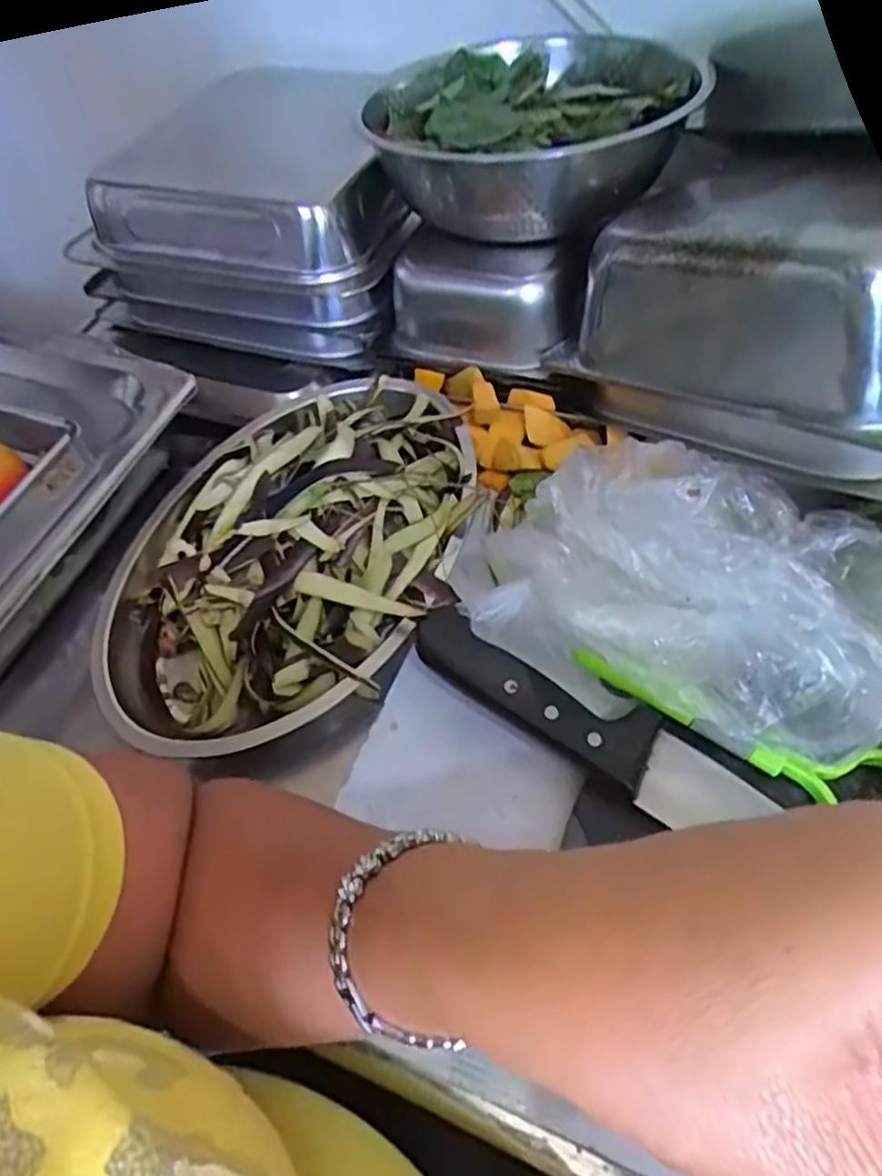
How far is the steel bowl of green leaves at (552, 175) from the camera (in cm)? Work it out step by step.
Opposite edges: (363, 104), (703, 104)
Physical size ≈ 26.3 cm
Apparent size = 703 − 363 = 340 px
Focal length ≈ 700 px
Depth = focal length × physical size ÷ apparent size = 700 × 26.3 ÷ 340 = 54.1 cm
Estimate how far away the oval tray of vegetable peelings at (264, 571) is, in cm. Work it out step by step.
Opposite edges: (445, 398), (128, 744)
Physical size ≈ 29.4 cm
Apparent size = √((445 − 128)² + (744 − 398)²) = 469 px
Depth = focal length × physical size ÷ apparent size = 700 × 29.4 ÷ 469 = 43.9 cm
